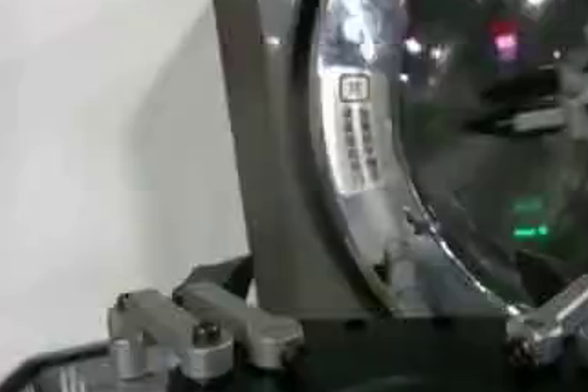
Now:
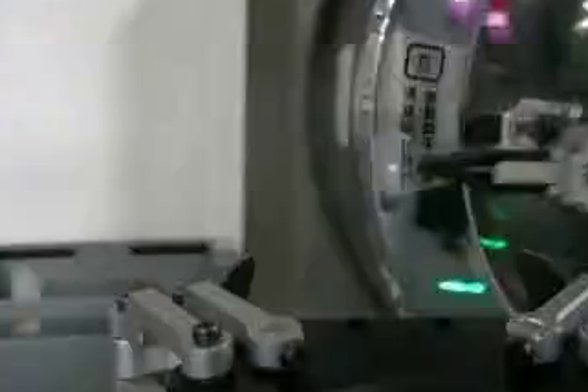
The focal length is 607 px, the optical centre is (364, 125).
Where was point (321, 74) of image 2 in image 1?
[302, 116]
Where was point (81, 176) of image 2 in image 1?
[115, 274]
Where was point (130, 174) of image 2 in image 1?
[162, 264]
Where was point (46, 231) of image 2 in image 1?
[89, 334]
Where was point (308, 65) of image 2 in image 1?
[288, 109]
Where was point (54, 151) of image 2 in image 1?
[85, 253]
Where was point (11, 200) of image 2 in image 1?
[52, 309]
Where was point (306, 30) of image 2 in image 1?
[281, 78]
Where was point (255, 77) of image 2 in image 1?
[243, 131]
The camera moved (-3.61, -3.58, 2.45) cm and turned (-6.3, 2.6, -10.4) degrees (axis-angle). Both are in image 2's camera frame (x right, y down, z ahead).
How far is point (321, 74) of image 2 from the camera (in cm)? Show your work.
Match in image 1: (302, 116)
Lens distortion: small
Corrected for the turn = (302, 116) rotated by (6.3, -2.6, 10.4) degrees = (282, 35)
Parallax in x = 282 - 321 = -39 px
Pixels from centre = 282 - 364 = -82 px
Depth = (focal length × move right - pixels from centre × move ahead) / parallax = (607 × (-3.61) - (-82) × 2.45) / (-39) = (-2191.27 - (-200.9)) / (-39) = -1990.37 / (-39) = 51.0 cm
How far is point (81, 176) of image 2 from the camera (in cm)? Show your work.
Match in image 1: (115, 274)
Lens distortion: small
Corrected for the turn = (115, 274) rotated by (6.3, -2.6, 10.4) degrees = (70, 158)
Parallax in y = 158 - 176 = -18 px
Pixels from centre = 158 - 125 = 33 px
Depth = (focal length × move down - pixels from centre × move ahead) / parallax = (607 × (-3.58) - 33 × 2.45) / (-18) = (-2173.06 - 80.85) / (-18) = -2253.91 / (-18) = 125.2 cm
